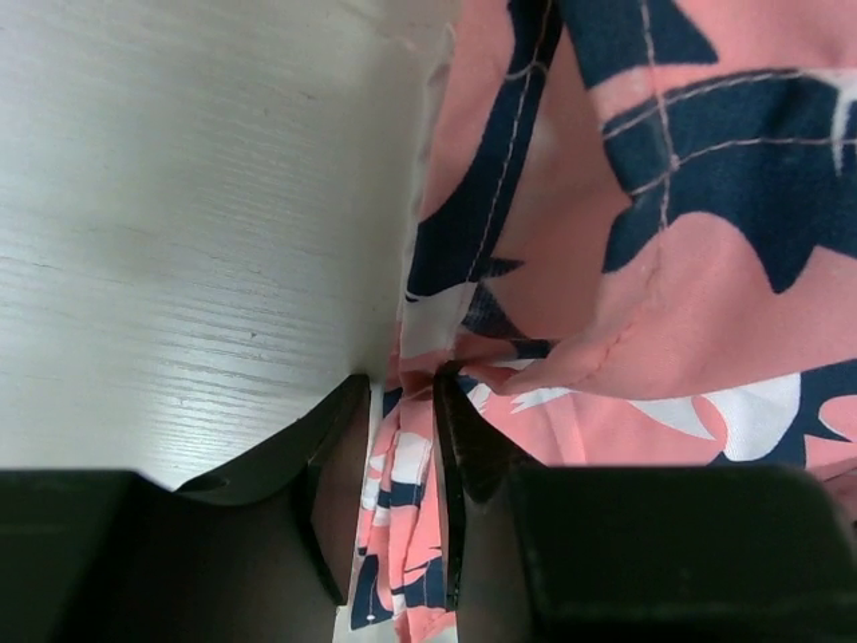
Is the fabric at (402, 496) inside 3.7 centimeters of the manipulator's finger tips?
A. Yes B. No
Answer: B.
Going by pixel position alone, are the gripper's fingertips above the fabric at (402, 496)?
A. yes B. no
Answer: A.
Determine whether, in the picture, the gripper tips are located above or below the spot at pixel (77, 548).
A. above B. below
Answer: A.
